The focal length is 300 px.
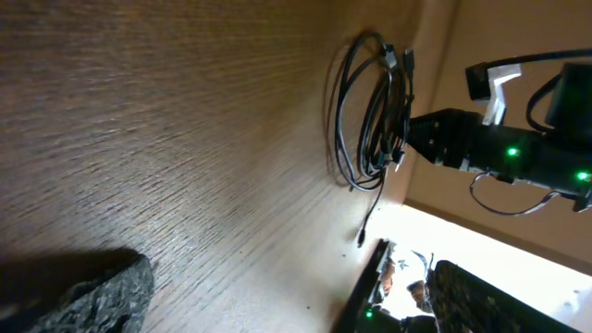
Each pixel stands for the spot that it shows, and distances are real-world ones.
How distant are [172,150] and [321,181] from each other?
0.141 m

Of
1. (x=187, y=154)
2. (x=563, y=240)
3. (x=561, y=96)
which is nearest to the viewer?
(x=187, y=154)

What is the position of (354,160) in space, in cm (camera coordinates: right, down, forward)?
(5.5, -0.6, 28.3)

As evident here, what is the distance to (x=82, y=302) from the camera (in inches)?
2.54

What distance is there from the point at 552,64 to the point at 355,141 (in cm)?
72.1

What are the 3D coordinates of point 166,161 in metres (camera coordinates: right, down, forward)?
(-0.041, -0.002, 0.094)

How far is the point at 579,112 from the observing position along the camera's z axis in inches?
10.54

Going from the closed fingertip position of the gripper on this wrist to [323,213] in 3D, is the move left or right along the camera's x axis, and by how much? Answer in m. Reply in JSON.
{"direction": "right", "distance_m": 0.023}

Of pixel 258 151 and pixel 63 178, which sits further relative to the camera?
pixel 258 151

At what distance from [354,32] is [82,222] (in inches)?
7.14

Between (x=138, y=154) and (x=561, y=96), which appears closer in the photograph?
(x=138, y=154)

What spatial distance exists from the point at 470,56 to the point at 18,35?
91.0cm

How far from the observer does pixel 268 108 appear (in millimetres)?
135

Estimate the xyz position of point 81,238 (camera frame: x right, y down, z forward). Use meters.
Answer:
(-0.056, 0.018, 0.077)

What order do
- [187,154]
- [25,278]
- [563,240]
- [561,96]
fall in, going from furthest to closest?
[563,240] → [561,96] → [187,154] → [25,278]

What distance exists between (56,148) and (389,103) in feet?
0.998

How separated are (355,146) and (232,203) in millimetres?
164

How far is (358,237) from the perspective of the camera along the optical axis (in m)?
0.415

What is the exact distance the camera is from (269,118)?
13.7cm

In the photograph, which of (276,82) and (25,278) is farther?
(276,82)

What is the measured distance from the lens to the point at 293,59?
0.141m

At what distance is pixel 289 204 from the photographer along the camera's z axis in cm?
18.2

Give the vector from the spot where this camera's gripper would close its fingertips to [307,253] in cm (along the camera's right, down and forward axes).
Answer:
(1.0, 3.6, 14.7)

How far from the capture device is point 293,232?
7.99 inches

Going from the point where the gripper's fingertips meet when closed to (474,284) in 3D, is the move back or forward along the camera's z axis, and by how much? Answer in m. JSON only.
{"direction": "back", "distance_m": 0.019}

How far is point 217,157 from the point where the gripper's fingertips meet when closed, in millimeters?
51

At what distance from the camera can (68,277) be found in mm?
77
